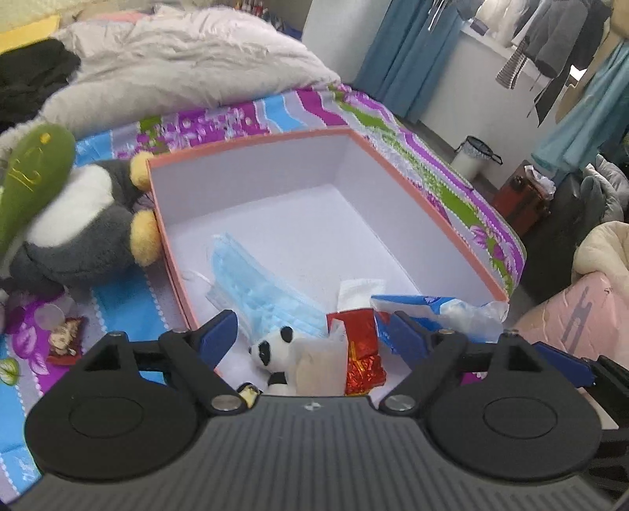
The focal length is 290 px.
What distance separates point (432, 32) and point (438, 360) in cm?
221.3

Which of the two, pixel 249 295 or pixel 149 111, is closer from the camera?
pixel 249 295

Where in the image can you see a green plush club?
(28, 177)

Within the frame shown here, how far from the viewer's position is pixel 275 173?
0.420 metres

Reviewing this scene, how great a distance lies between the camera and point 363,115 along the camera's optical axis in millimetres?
719

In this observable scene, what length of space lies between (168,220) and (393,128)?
60.7 cm

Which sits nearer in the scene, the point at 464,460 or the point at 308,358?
the point at 464,460

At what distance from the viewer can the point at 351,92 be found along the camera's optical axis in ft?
2.622

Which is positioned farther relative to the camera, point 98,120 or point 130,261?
point 98,120

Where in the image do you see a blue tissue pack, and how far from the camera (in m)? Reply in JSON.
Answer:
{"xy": [417, 305], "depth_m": 0.251}

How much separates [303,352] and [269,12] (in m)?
1.965

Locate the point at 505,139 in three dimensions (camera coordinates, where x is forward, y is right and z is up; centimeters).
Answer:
(166.0, 135.8, 76.2)

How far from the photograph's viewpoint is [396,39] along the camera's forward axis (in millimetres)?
1757

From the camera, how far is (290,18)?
4.770 feet

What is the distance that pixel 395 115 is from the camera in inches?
82.71

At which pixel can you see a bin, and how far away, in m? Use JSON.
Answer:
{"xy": [474, 155], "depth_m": 1.703}

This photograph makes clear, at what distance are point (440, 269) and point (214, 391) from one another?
358mm

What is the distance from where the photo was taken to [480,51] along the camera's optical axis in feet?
4.791

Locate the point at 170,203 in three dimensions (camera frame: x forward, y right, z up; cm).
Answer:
(34.7, -18.6, 5.6)

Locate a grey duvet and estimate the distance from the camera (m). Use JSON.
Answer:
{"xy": [177, 71], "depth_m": 0.478}

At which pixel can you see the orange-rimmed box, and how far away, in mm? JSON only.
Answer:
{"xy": [252, 144], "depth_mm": 358}

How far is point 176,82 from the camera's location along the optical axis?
1.522 ft

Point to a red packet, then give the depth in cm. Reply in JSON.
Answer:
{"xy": [362, 342], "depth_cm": 31.2}
